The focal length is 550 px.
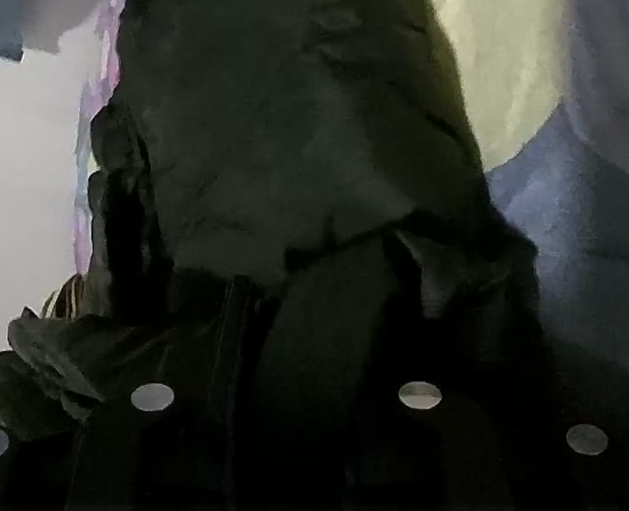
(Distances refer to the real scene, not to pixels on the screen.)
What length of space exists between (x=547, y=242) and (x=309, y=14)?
0.257 feet

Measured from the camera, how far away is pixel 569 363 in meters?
0.087

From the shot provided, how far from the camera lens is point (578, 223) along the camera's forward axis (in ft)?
0.278

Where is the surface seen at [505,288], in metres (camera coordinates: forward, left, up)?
(0.100, -0.036, -0.007)

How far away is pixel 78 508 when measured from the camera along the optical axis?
0.061 meters

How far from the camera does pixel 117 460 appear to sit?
0.071m

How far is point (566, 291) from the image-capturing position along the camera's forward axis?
3.45 inches

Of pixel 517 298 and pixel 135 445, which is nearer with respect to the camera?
pixel 135 445

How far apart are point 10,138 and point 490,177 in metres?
1.333

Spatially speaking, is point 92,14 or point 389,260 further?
point 92,14

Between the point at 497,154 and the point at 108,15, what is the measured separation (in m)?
0.689

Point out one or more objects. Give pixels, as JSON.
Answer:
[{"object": "garment", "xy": [302, 59]}]

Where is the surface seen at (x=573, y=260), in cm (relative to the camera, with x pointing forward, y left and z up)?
(8.6, -4.4, -0.2)

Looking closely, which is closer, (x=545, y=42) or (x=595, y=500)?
(x=595, y=500)

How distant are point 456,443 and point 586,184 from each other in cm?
4.6

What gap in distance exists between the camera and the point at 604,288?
81 millimetres

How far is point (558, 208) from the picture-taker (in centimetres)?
8.9

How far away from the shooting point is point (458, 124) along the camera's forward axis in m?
0.112
